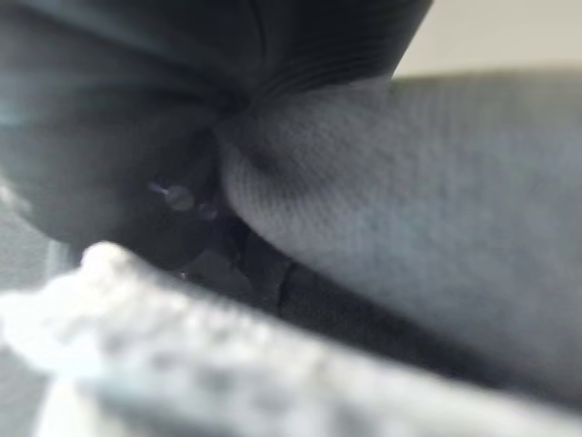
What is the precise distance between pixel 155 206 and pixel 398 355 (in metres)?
0.067

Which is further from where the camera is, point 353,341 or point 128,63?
point 353,341

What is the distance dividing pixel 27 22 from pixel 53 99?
0.020 m

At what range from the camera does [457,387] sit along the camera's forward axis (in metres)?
0.054

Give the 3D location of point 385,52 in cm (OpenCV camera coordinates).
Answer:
(2.3, -3.9, 6.2)

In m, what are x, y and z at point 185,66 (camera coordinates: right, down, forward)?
(-0.016, -0.028, 0.049)

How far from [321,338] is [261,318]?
0.015 m

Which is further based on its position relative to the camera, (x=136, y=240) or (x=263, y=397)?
(x=136, y=240)

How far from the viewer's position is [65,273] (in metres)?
0.068

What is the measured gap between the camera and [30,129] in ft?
0.150

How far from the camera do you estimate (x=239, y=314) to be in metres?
0.062

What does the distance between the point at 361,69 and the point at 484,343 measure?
0.062m

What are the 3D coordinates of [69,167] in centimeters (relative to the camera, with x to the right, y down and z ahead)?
(-4.1, -1.3, 5.7)

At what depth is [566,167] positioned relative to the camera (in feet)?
0.137

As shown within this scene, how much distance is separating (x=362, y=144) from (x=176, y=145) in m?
0.041

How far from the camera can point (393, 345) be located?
0.063 metres

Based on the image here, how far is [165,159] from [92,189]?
1.7 cm

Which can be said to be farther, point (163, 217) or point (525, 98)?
point (163, 217)

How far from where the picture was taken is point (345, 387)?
0.051m

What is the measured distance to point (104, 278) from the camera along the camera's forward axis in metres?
0.059

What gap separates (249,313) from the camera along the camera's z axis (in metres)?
0.063
